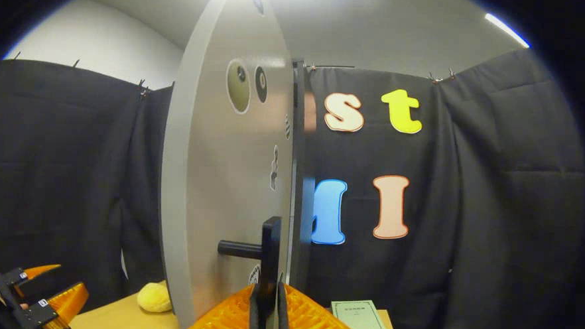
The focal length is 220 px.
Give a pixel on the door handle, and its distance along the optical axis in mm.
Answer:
(270, 266), 105 mm

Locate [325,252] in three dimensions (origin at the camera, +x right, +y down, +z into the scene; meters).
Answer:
(0.152, 0.416, 0.820)

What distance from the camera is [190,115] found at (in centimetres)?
9.0

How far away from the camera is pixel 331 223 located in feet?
2.74

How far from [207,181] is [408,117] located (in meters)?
1.05

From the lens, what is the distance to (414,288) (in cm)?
71.7

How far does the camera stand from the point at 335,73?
3.349ft

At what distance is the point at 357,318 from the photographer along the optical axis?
50.7 cm

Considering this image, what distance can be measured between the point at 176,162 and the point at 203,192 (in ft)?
0.08

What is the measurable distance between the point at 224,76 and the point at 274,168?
0.529 ft

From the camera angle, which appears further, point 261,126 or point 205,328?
point 261,126

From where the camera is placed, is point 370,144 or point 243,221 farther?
point 370,144

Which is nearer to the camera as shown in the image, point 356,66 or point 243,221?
point 243,221

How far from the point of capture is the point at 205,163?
10.4 centimetres

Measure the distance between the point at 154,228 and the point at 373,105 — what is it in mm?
1165

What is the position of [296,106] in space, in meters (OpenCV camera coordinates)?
(0.010, -0.138, 0.427)

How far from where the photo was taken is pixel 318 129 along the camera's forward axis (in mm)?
942

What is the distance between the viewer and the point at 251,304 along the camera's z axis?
0.09 metres
